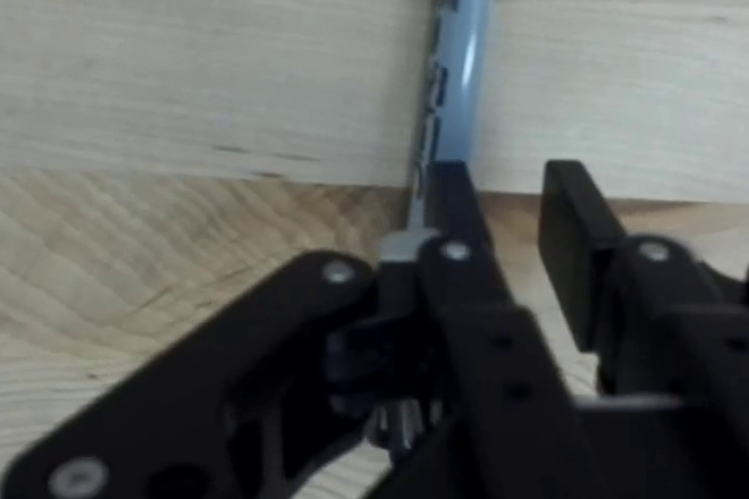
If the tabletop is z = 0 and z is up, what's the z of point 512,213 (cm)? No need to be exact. 0 cm
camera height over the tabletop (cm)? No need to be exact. 17 cm
